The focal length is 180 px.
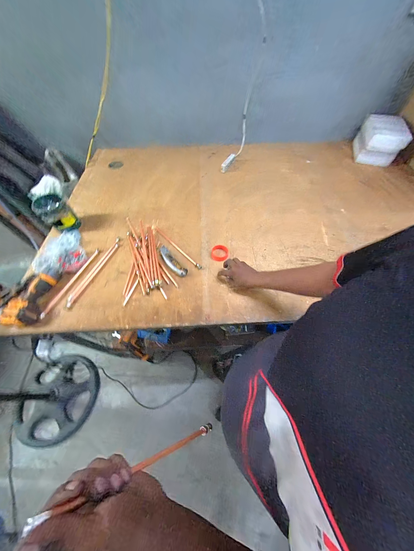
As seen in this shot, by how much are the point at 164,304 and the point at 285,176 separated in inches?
38.72

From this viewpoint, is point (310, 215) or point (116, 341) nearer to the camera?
point (310, 215)

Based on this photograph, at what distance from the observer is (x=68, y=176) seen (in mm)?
1098

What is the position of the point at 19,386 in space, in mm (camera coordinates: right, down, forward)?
(-1180, 704, 1144)

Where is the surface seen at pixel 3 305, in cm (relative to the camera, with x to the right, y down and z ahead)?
(-63.2, 9.5, 56.4)

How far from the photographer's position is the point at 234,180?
3.365ft

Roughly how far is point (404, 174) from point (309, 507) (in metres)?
1.495

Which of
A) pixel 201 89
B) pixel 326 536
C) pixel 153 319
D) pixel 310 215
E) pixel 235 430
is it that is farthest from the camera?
pixel 201 89

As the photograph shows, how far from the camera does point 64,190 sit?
109.7cm

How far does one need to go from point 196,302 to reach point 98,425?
1.102 meters

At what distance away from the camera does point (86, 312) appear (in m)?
0.588

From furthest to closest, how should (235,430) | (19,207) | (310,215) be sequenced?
1. (19,207)
2. (310,215)
3. (235,430)

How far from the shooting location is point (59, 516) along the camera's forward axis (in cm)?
16.6

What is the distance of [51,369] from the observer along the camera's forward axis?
47.11 inches

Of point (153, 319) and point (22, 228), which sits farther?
point (22, 228)

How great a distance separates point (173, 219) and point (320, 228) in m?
0.668

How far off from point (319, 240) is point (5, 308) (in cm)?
113.3

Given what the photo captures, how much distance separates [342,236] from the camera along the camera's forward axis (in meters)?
0.767

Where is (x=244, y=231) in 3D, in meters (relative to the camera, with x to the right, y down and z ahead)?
(0.166, -0.195, 0.799)

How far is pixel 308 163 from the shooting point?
108.0 centimetres

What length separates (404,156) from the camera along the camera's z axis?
99.2 centimetres

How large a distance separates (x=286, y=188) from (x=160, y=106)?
994 millimetres
